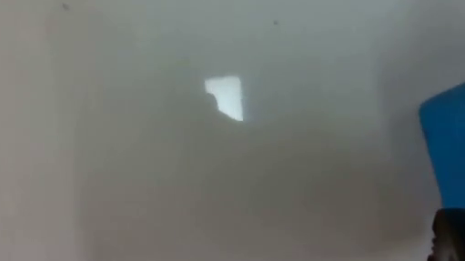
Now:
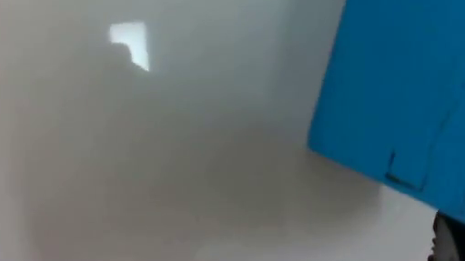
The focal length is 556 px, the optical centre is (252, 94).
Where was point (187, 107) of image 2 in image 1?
[333, 190]
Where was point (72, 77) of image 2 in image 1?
[240, 166]
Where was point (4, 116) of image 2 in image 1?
[187, 201]
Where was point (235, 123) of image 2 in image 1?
[374, 203]
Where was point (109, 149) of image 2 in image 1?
[268, 228]
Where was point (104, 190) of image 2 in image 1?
out of view
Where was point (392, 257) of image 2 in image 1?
out of view
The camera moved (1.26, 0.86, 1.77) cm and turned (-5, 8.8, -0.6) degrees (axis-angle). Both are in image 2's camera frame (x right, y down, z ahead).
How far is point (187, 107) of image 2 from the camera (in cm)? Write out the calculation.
Match in image 1: (333, 190)
Lens distortion: small
Corrected for the turn = (333, 190) rotated by (5, -8.8, 0.6) degrees = (246, 140)
Parallax in x = 246 − 187 = 59 px
Pixels from centre = 246 − 252 = -6 px
Depth = (focal length × move right − pixels from centre × move ahead) ÷ parallax = (556 × 1.26 − (-6) × 1.77) ÷ 59 = (700.56 − (-10.62)) ÷ 59 = 711.18 ÷ 59 = 12.1 cm
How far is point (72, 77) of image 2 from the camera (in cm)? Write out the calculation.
Match in image 1: (240, 166)
Lens distortion: small
Corrected for the turn = (240, 166) rotated by (5, -8.8, 0.6) degrees = (153, 117)
Parallax in x = 153 − 72 = 81 px
Pixels from centre = 153 − 252 = -99 px
Depth = (focal length × move right − pixels from centre × move ahead) ÷ parallax = (556 × 1.26 − (-99) × 1.77) ÷ 81 = (700.56 − (-175.23)) ÷ 81 = 875.79 ÷ 81 = 10.8 cm
